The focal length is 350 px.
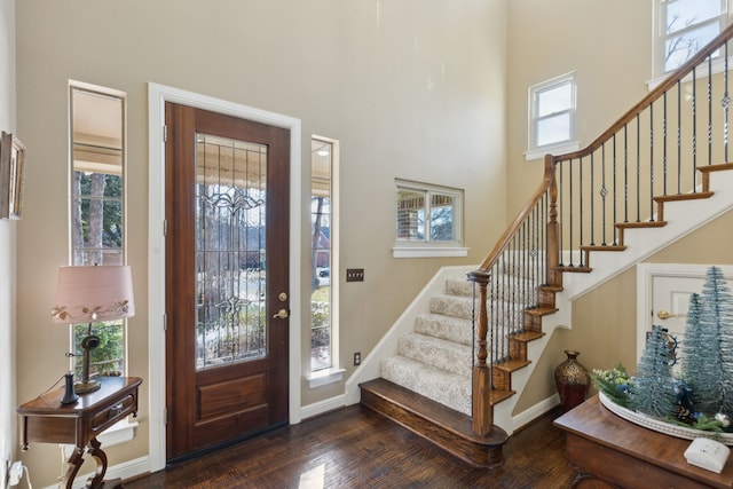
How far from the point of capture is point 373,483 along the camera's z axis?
2.19 m

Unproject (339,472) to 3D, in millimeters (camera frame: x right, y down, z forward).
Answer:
(-175, 1480, 2295)

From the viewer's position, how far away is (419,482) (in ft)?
7.23

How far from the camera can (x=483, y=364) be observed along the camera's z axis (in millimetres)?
2422

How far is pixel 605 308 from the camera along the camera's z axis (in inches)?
117

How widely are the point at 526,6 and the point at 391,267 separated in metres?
4.03

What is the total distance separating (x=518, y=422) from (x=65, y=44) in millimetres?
3995

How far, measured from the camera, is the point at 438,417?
2631 mm

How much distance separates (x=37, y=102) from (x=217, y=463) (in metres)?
2.44

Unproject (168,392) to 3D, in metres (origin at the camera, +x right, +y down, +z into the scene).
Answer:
(-1.32, 0.99, 2.36)

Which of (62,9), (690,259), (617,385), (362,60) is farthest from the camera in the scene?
(362,60)

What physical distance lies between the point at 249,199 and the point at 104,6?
4.65 ft

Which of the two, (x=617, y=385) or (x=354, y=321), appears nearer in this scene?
(x=617, y=385)

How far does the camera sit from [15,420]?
1932mm

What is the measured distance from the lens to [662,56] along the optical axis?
12.0 feet

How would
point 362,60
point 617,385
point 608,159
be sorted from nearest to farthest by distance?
1. point 617,385
2. point 362,60
3. point 608,159

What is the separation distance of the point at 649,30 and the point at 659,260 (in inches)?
105

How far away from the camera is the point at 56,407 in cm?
170

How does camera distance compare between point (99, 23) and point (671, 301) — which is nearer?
point (99, 23)

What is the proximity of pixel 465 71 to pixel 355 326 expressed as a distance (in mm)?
3297

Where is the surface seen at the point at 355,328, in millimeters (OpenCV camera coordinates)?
(-101, 776, 3281)

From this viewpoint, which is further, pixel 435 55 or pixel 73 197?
pixel 435 55

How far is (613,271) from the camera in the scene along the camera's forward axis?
2.85m
